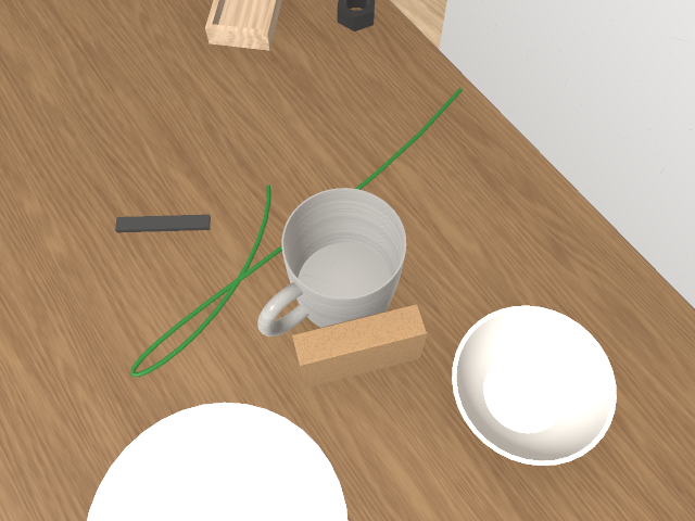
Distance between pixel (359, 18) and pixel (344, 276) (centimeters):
23.9
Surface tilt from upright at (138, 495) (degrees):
55
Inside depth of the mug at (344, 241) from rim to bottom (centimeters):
7.0
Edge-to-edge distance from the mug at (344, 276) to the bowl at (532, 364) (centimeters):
5.4
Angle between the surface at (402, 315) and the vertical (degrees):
90
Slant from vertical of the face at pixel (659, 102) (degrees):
0
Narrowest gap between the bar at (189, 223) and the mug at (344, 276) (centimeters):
7.6
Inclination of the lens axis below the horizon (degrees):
65
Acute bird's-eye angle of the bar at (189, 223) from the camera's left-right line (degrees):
2
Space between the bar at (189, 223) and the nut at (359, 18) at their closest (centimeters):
21.5
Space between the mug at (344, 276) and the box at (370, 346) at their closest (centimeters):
0.6
